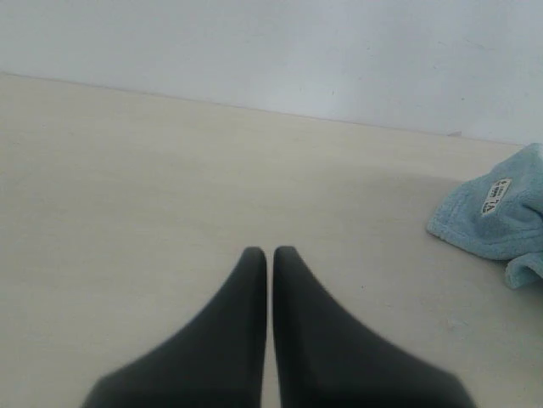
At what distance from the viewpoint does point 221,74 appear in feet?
2.12

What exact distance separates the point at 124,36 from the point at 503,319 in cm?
58.8

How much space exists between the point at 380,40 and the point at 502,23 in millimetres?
170

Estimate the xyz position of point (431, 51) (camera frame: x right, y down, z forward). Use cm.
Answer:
(23.9, -19.7, 62.3)

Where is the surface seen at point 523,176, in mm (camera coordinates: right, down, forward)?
(225, -8, 375)

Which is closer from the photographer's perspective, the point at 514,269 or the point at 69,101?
the point at 514,269

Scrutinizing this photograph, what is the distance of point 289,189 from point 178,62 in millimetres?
289

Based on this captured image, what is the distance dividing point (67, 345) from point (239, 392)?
290mm

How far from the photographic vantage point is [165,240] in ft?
1.29

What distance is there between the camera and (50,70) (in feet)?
2.13

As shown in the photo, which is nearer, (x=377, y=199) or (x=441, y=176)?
(x=377, y=199)

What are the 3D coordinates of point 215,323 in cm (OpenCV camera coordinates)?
(-1.0, 2.5, 7.5)

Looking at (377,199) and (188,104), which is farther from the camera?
(188,104)

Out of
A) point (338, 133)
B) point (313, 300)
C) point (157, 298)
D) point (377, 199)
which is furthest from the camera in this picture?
point (338, 133)

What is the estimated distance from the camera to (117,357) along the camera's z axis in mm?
290

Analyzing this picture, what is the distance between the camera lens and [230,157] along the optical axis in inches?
21.23

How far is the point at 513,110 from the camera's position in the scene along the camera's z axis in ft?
2.23

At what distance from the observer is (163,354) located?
64mm

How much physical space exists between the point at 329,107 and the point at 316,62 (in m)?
0.08

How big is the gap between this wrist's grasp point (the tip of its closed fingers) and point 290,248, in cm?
29.0

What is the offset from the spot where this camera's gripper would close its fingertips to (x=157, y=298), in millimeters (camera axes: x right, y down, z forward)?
(-92, 59, 216)

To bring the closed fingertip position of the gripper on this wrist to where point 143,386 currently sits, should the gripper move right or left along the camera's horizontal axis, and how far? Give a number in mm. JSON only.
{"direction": "left", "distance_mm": 17}

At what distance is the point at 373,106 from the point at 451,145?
0.459ft

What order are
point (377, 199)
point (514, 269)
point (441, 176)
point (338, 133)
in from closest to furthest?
1. point (514, 269)
2. point (377, 199)
3. point (441, 176)
4. point (338, 133)

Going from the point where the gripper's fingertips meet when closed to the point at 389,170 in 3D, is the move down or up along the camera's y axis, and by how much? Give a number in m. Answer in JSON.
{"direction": "up", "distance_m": 0.052}

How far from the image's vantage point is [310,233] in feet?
1.42

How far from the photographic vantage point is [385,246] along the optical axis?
0.43 m
